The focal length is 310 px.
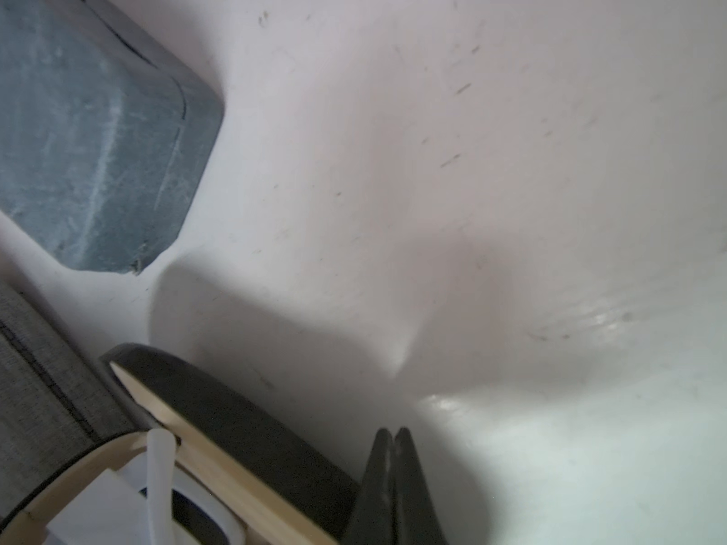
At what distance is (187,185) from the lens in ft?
0.366

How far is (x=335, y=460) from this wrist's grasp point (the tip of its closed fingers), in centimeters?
4.6

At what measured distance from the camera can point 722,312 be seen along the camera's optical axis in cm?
7.2

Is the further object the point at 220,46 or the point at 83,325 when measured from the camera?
the point at 83,325

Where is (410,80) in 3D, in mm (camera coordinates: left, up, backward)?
(-14, 50, -84)

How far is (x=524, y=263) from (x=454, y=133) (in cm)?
4.0

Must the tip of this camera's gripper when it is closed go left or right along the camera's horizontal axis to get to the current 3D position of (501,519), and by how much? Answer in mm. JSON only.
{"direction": "right", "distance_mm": 43}

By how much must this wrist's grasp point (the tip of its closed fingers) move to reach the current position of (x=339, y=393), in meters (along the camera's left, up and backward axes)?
(0.018, 0.006, -0.025)

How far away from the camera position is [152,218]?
10.8 centimetres

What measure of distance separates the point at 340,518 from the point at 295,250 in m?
0.079

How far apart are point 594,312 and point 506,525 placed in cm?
8.2

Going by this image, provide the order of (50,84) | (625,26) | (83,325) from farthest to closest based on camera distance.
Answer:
(83,325), (50,84), (625,26)

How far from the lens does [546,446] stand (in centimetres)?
9.7

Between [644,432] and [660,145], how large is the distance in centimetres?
7.7

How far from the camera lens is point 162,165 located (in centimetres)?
9.9

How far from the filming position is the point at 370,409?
0.117m

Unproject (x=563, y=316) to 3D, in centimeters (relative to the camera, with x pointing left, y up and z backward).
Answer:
(-5.9, -1.2, -8.6)

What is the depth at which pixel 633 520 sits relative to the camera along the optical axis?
0.092 meters

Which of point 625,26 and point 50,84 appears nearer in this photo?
point 625,26

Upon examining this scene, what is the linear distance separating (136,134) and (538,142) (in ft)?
0.355

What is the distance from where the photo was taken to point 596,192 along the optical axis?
75 millimetres

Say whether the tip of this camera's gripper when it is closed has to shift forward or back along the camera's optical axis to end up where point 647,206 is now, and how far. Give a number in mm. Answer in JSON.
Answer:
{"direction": "back", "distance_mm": 23}

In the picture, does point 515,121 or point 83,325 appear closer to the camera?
point 515,121

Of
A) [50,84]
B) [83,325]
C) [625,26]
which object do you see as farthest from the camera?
[83,325]

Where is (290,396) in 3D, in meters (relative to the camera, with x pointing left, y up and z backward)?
(0.029, -0.047, -0.129)

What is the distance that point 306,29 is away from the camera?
0.091 meters

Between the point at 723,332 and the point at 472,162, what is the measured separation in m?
0.078
